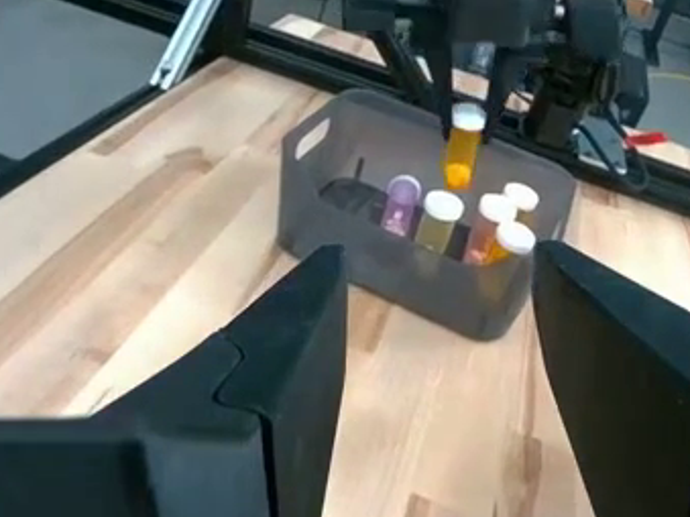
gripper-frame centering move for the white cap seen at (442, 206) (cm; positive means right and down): [2.3, 12.8]
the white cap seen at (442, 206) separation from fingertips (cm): 34.1
